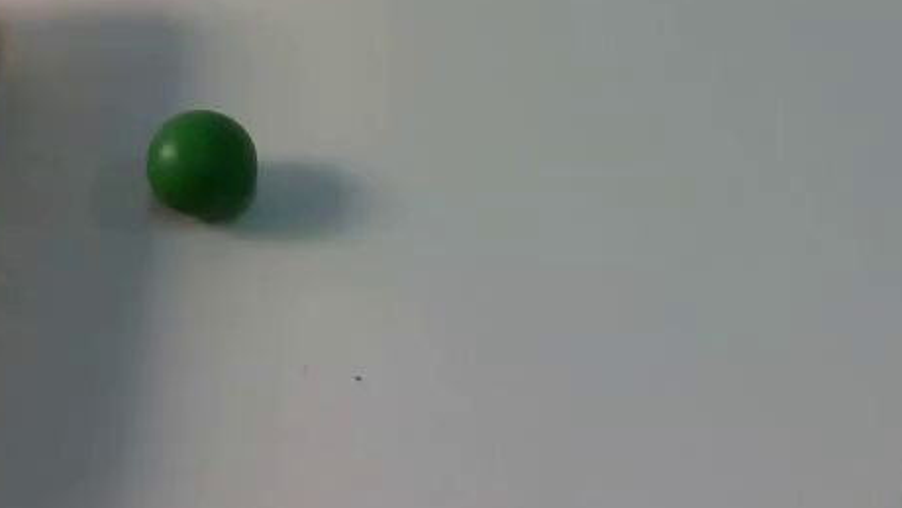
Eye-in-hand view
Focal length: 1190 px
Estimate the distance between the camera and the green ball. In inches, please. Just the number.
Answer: 18
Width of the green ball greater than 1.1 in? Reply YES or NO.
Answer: YES
